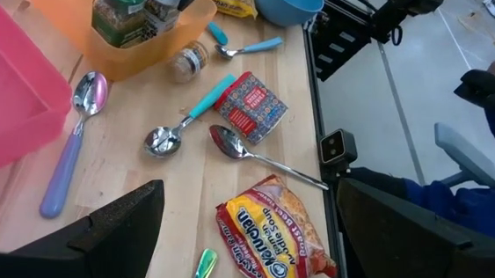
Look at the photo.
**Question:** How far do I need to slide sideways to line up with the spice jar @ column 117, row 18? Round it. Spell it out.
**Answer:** Five inches to the left.

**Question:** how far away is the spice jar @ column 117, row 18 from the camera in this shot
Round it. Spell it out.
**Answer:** Twelve inches.

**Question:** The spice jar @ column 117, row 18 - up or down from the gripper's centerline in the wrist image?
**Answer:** Up.

